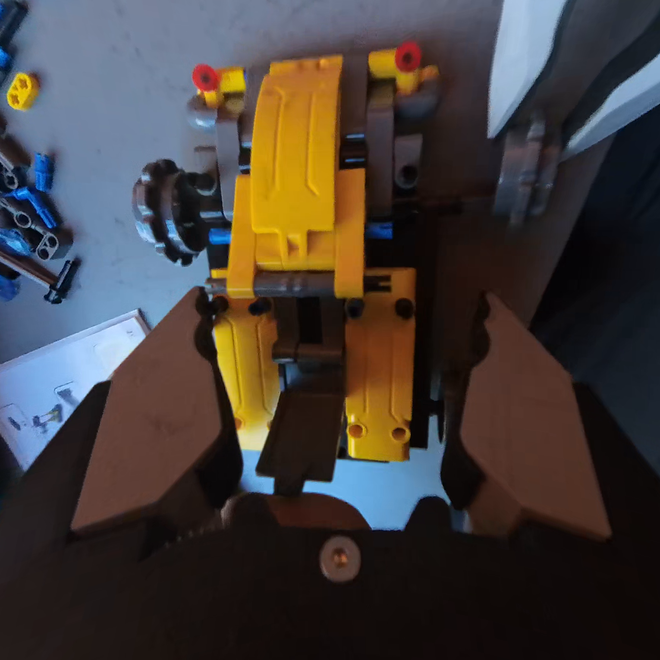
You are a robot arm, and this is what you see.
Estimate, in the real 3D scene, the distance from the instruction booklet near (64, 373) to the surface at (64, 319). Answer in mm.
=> 32 mm
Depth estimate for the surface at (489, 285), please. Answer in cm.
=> 14.4 cm
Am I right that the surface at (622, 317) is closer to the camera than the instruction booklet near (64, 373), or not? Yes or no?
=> no
